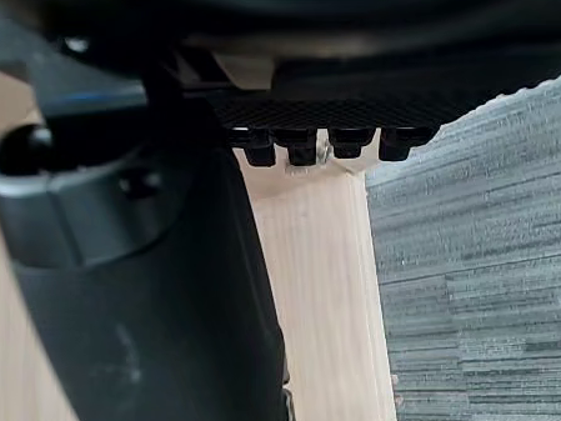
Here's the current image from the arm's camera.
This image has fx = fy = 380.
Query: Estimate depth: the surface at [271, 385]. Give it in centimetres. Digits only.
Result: 7.4
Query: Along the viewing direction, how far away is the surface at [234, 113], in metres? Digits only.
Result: 0.077
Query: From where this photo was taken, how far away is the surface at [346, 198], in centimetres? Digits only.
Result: 65.9
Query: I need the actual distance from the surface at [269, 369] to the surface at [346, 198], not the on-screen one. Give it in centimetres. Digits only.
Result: 60.1
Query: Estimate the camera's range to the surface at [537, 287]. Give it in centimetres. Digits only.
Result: 50.3
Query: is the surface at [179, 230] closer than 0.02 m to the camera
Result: Nope
